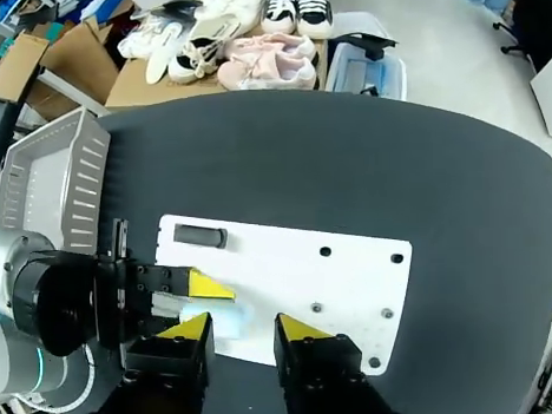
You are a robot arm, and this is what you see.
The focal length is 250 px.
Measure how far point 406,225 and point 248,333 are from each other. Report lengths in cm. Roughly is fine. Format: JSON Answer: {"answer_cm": 22}
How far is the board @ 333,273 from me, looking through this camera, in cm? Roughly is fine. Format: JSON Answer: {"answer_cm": 25}
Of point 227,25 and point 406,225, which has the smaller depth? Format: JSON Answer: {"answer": "point 406,225"}
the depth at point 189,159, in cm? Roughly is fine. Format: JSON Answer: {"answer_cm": 30}
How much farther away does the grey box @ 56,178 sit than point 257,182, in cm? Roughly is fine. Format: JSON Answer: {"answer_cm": 6}
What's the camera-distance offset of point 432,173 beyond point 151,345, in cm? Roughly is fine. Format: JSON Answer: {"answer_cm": 19}
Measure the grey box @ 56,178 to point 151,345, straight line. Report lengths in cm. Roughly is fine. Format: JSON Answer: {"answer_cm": 49}
